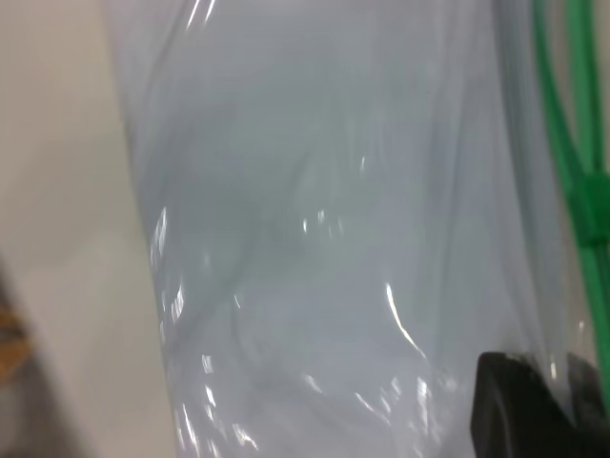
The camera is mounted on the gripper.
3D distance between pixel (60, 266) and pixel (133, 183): 6.8 cm
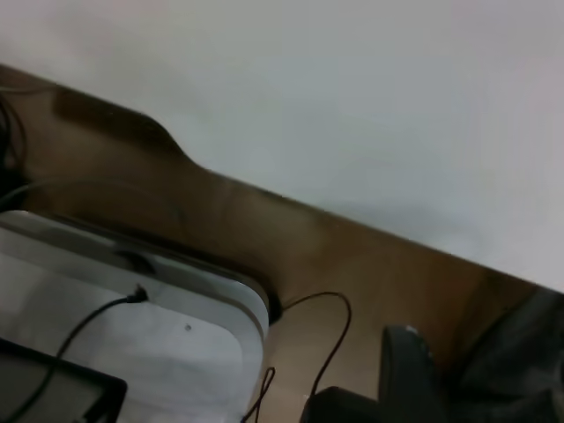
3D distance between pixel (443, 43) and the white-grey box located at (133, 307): 55.9 cm
